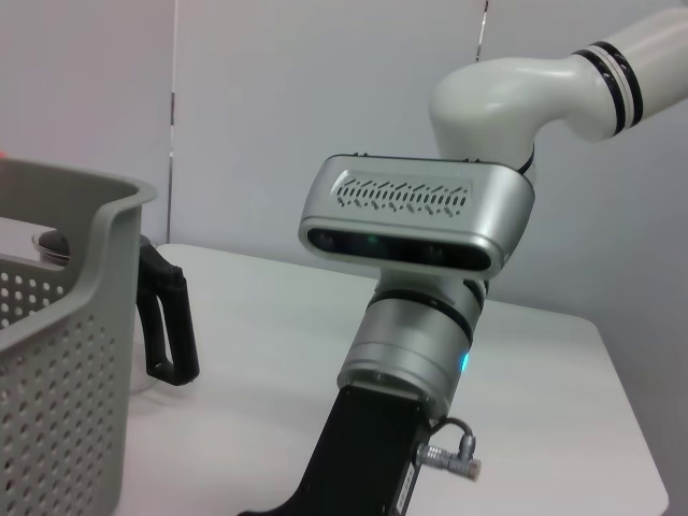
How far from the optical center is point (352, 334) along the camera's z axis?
671mm

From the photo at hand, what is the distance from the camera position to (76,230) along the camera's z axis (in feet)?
1.248

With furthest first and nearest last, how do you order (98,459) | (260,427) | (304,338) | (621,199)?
(621,199)
(304,338)
(260,427)
(98,459)

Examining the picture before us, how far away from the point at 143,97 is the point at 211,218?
0.180 m

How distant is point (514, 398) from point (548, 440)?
64mm

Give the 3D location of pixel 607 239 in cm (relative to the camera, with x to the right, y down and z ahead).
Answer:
(32.8, -2.8, 79.9)

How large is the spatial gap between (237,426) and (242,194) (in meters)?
0.443

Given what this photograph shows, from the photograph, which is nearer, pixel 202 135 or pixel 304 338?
pixel 304 338

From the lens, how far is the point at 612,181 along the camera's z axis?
0.781 m

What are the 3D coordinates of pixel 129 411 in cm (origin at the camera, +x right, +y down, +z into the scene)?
(-15.3, 11.0, 48.8)

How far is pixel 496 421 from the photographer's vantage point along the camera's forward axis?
54.0 cm

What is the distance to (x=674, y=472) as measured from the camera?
33.69 inches

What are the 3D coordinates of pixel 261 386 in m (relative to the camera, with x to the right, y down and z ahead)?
(-0.062, 0.103, 0.545)

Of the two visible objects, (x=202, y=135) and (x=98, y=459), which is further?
(x=202, y=135)

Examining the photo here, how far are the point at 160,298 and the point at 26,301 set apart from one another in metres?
0.094

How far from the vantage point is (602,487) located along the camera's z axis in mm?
471

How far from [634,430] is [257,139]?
1.788 feet

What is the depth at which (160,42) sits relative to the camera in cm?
80.5

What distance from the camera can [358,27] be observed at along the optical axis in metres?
0.787

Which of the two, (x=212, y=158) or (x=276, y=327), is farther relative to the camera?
(x=212, y=158)

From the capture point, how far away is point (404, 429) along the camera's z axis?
0.990ft

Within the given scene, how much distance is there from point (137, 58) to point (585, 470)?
63.5cm

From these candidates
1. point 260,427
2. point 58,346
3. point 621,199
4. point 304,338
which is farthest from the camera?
point 621,199
